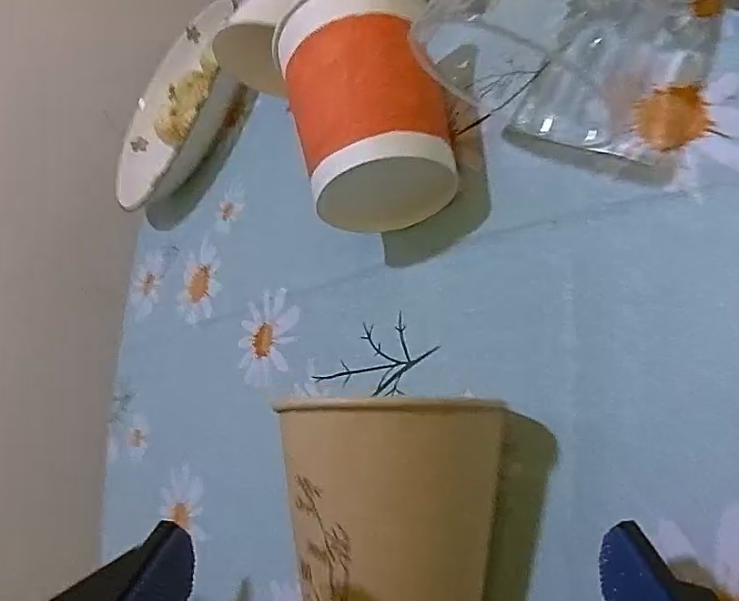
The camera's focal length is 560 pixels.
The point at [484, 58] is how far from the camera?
about 228 mm
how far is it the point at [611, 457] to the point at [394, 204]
about 121 mm
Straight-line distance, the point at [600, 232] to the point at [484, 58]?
about 105 mm
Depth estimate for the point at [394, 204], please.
about 214 mm
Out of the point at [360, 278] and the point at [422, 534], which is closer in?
the point at [422, 534]
